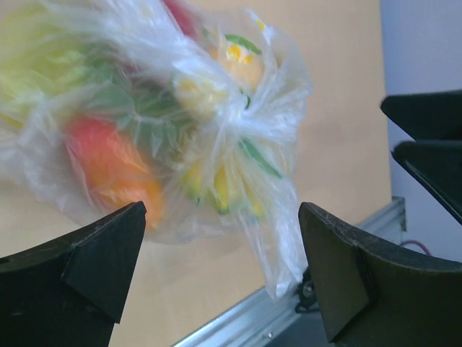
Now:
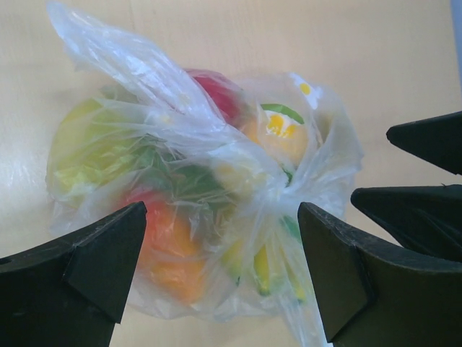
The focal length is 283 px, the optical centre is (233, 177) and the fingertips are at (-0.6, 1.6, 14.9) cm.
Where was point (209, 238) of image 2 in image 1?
[171, 154]
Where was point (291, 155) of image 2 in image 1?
[250, 80]
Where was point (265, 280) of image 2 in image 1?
[224, 198]
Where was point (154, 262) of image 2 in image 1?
[114, 180]
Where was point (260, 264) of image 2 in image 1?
[220, 183]
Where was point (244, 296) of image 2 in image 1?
[204, 216]
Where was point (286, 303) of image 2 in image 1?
[244, 218]
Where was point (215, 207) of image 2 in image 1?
[178, 124]
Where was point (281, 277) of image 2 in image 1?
[239, 195]
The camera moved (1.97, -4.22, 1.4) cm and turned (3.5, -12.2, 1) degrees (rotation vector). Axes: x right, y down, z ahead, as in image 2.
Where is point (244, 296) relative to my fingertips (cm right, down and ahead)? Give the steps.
Match in image 1: (204, 216)
Lens distortion: small
Without the rotation = (204, 216) rotated by (-3.5, 12.2, -1) degrees = (265, 234)
Parallax in y = 234 − 296 = -62 px
Pixels from centre = 234 − 177 = 57 px
Depth = (focal length × move down − pixels from centre × move ahead) / parallax = (283 × (-4.22) − 57 × 1.4) / (-62) = (-1194.26 − 79.8) / (-62) = -1274.06 / (-62) = 20.5 cm
Right of the camera = (x − centre x) × depth / focal length = (244 − 233) × 20.5 / 283 = 0.8 cm
Down from the camera = (y − centre y) × depth / focal length = (296 − 177) × 20.5 / 283 = 8.6 cm
From the fingertips = (right, down, depth) − fingertips = (0.8, 8.6, 20.5) − (-0.6, 1.6, 14.9) = (1.4, 7.0, 5.6) cm
If I closed now, would that point be between the fingertips? no
